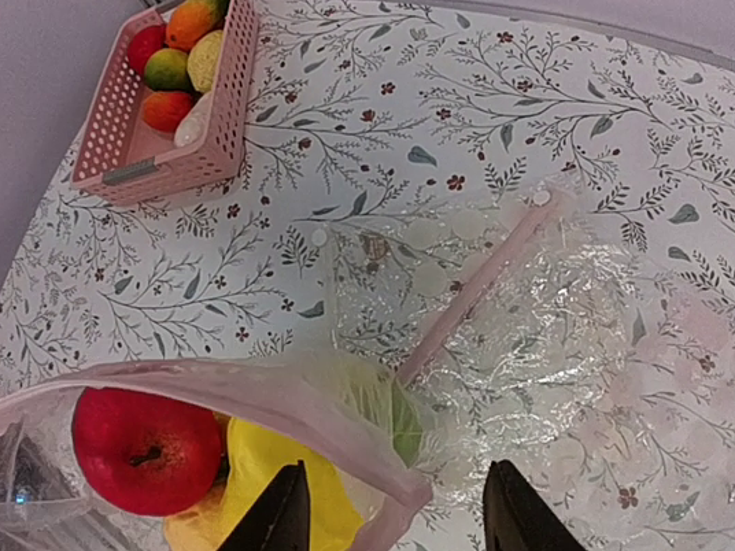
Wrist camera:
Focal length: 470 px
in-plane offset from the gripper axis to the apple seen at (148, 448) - left 11 cm; down 7 cm
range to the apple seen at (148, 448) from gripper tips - 14 cm
